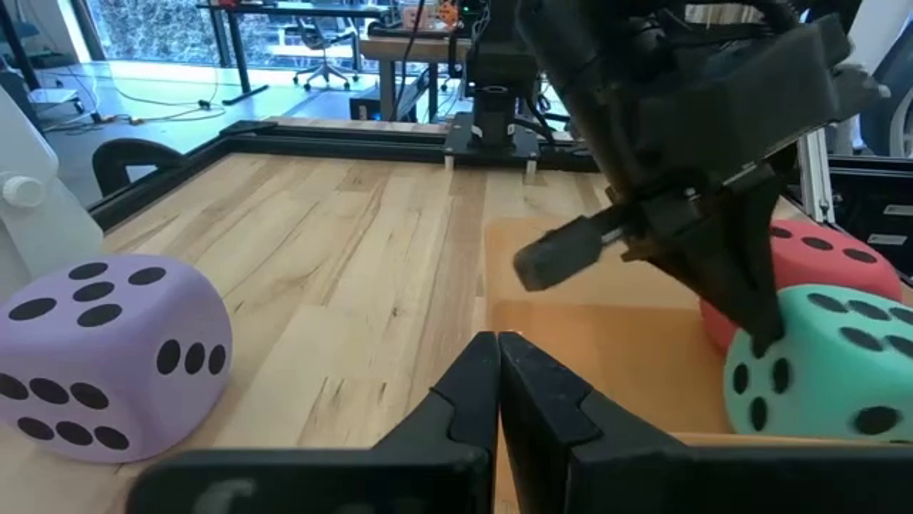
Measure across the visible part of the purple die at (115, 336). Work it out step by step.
Physical size ≈ 10.5 cm
Endpoints: (115, 256), (115, 461)
Size in pixels = 461 - 256 = 205 px
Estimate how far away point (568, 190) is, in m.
0.557
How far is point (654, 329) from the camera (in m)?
0.337
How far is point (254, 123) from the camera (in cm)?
68.9
